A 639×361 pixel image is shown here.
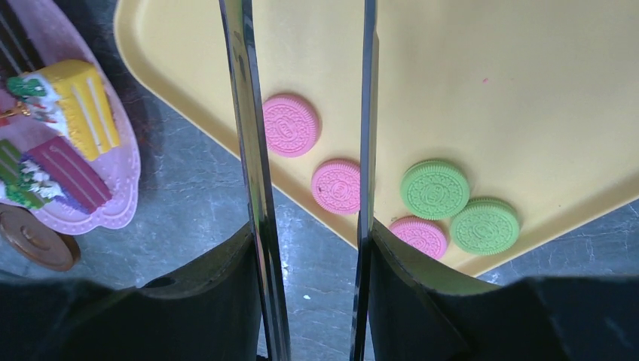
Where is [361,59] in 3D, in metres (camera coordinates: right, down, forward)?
(0.025, -0.072, 0.191)

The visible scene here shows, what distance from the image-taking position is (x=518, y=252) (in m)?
0.220

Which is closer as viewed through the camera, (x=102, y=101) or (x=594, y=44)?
(x=594, y=44)

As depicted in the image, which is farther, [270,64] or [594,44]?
[270,64]

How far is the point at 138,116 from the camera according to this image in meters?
0.262

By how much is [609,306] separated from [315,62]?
0.621 feet

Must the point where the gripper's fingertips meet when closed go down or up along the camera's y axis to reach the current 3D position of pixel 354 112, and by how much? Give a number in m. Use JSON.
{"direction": "up", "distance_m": 0.062}

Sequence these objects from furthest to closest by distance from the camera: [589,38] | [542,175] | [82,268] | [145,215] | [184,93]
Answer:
[82,268]
[145,215]
[184,93]
[542,175]
[589,38]

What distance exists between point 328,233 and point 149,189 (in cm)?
17.5

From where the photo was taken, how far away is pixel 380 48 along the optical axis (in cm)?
18.5

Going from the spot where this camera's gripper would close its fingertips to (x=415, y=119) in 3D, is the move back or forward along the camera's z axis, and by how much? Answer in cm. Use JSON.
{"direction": "forward", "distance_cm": 5.3}

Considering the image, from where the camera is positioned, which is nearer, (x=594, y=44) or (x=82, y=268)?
(x=594, y=44)

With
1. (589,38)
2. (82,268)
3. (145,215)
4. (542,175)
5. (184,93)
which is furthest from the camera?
(82,268)

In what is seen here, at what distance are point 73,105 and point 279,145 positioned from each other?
0.147m

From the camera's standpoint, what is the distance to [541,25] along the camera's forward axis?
0.161 m

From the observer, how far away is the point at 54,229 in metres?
0.345

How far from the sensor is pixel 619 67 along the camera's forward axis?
6.36 inches

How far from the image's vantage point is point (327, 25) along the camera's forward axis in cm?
18.6

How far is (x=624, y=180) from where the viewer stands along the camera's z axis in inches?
7.38

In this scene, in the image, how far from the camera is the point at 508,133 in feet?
0.631

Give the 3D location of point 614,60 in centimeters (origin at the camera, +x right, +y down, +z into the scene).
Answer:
(14.8, -6.0, 16.1)

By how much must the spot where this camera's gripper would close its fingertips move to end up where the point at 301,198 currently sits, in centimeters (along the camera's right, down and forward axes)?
(-1.0, -0.4, 10.0)

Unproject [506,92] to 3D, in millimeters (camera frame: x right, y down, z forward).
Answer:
(105, -50, 181)

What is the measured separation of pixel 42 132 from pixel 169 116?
144 millimetres

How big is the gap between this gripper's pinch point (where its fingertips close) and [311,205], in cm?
10.1

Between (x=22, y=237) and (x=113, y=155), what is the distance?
0.240 metres

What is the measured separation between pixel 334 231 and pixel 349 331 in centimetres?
15.3
